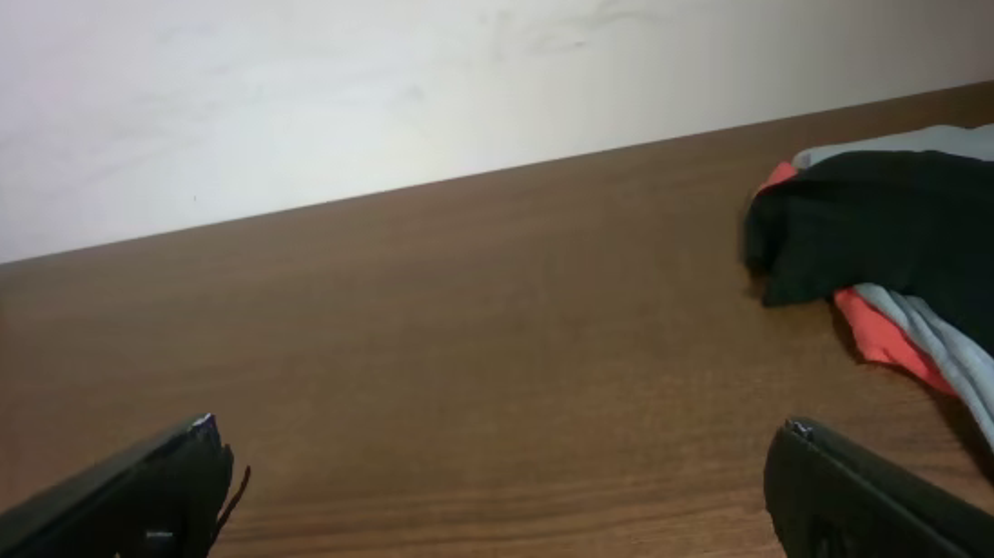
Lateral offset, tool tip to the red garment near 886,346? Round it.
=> 20 centimetres right.
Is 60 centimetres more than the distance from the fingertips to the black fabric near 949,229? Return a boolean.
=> True
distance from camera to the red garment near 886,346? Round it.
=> 30 centimetres.
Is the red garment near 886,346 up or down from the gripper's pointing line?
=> Down.
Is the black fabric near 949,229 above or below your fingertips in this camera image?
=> Above.
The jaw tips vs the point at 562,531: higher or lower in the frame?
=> Higher.
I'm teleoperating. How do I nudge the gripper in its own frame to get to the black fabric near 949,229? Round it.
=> 26 centimetres right, then 7 centimetres down, then 24 centimetres forward.
